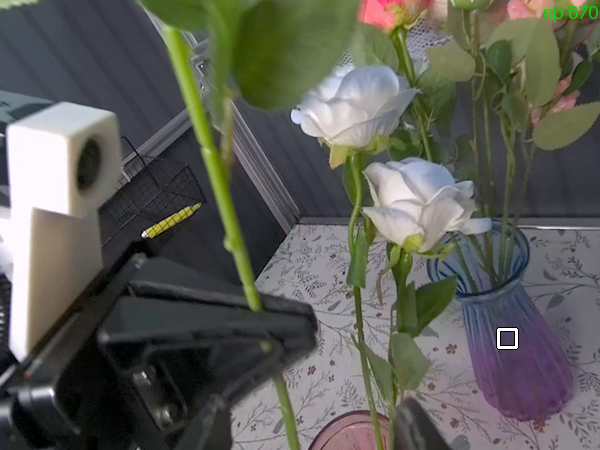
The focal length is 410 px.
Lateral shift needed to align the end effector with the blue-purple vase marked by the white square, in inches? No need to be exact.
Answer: 8 inches right
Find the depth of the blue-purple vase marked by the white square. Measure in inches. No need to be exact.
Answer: ~17 inches
